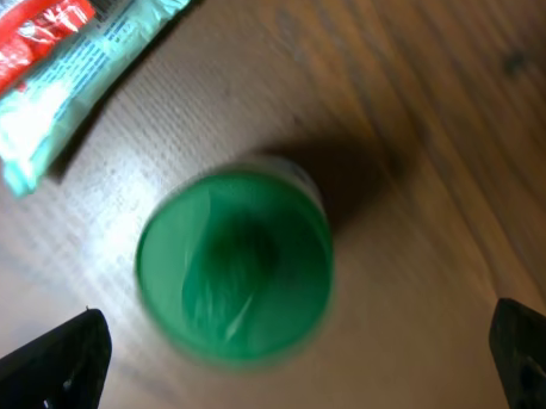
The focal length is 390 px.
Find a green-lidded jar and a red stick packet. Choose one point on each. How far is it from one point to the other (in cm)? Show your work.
Green-lidded jar: at (235, 259), depth ~ 11.5 cm
Red stick packet: at (23, 20), depth ~ 15.3 cm
Gap in the image plane ~ 12.7 cm
Depth gap = 15.3 - 11.5 = 3.8 cm
Straight-line distance = sqrt(gap in the image plane**2 + depth gap**2) = sqrt(12.7**2 + 3.8**2) = 13.3 cm
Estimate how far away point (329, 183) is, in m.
0.202
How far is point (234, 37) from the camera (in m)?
0.190
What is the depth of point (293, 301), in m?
0.120
